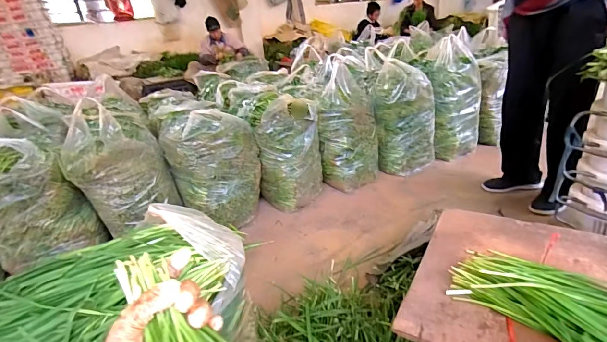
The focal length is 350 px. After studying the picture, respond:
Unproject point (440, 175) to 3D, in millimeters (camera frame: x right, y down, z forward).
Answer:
(701, 21, 1788)

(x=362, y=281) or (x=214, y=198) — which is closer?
(x=362, y=281)

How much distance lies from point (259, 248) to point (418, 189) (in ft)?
2.718

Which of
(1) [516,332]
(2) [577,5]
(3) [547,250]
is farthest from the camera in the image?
(2) [577,5]

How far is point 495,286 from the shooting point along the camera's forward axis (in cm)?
57.5

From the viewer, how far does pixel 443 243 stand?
0.747 meters

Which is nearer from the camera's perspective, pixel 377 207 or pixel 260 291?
pixel 260 291

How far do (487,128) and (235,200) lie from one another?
1.523 meters

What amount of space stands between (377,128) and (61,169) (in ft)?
4.350

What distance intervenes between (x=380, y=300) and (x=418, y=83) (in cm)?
108.1

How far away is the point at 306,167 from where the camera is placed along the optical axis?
1.539m

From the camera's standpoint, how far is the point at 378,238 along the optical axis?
138.4cm

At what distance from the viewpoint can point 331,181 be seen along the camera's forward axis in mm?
1705

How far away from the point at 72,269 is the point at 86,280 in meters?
0.064

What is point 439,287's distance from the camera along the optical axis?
631 millimetres

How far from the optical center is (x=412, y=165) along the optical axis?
1.788 meters

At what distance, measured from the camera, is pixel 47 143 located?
1.404 meters

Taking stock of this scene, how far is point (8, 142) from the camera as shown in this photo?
119.7cm

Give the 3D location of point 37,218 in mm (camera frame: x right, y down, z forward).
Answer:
(-927, 165, 1215)

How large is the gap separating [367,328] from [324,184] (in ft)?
3.032

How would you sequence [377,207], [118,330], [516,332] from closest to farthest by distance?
[118,330], [516,332], [377,207]

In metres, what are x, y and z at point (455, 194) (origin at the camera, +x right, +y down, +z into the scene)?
(0.698, 0.107, 1.600)

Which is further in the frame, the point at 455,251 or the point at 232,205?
the point at 232,205
